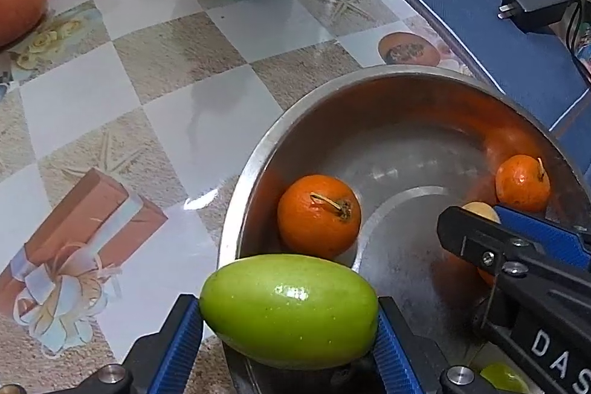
- Before I do anything, I need to know how wide the green oval fruit located at column 280, row 309 is. Reply in plain English.
- Close to 1.3 inches.
- Let me check the distance from the green oval fruit located at column 280, row 309 to the steel bowl located at column 417, row 140. Reply in plain English.
- Best guess: 5.9 inches.
- What's the real length of the green oval fruit located at column 280, row 309, longest dimension? Reply in plain English.
- It's about 2.1 inches long.
